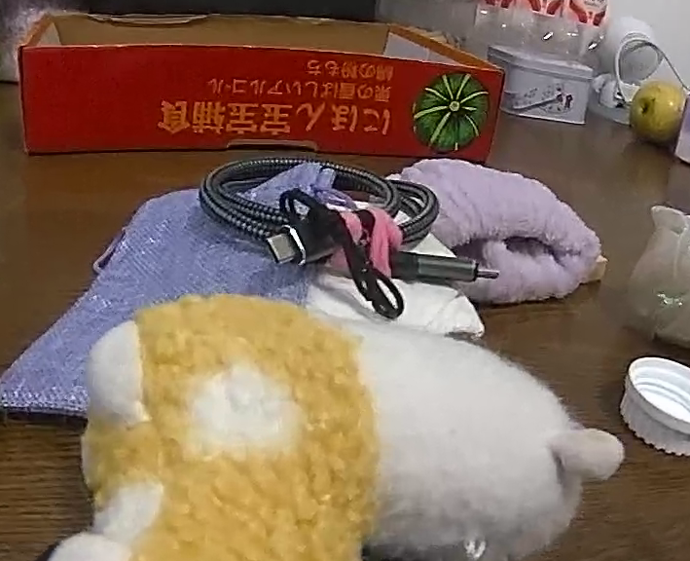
depth from camera for pixel x=43, y=444
(in centimeters)
19.4cm.
What's the camera depth reading for pixel x=315, y=130? (in centimeters)
48.1cm.
What's the distance from my viewpoint to pixel x=420, y=224? (in centimeters)
25.8cm.
closest to cam between pixel x=84, y=255 and pixel x=406, y=256?
Pixel x=406, y=256.
So how far away from us is pixel x=326, y=466 in this picture? (in centimeters)
12.3cm.
does pixel x=643, y=413 sit further than 36cm away from the lens
No.
How far is pixel x=315, y=130 from pixel x=84, y=255? (in centimeters)
21.5cm.
